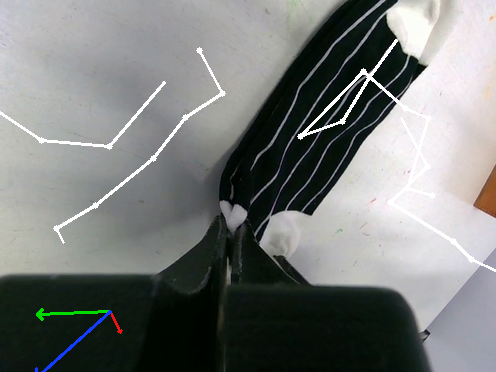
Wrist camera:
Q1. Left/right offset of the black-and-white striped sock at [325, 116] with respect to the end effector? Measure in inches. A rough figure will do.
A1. right 2 in

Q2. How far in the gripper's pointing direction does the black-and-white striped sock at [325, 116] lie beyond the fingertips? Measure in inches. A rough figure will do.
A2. 2 in

